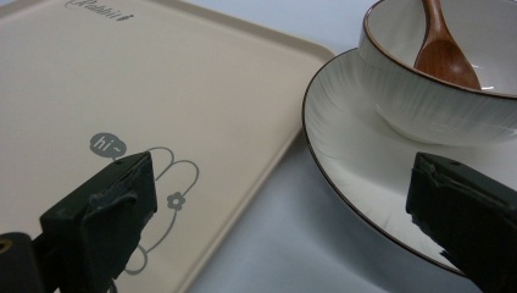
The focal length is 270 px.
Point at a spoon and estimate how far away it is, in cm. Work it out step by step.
Location: (442, 61)
Opposite edges: (416, 61), (455, 42)
Size in pixels = √((455 - 416)² + (61 - 42)²) = 43 px
Actual size ≈ 2.8 cm
Depth = focal length × actual size / size in pixels = 270 × 2.8 / 43 = 17.6 cm
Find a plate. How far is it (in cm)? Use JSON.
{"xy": [363, 155], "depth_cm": 17.6}
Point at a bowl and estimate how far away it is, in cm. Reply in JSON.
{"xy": [442, 112], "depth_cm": 12.9}
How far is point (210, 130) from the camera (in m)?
0.200
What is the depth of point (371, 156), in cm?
17.6
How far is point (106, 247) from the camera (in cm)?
6.5
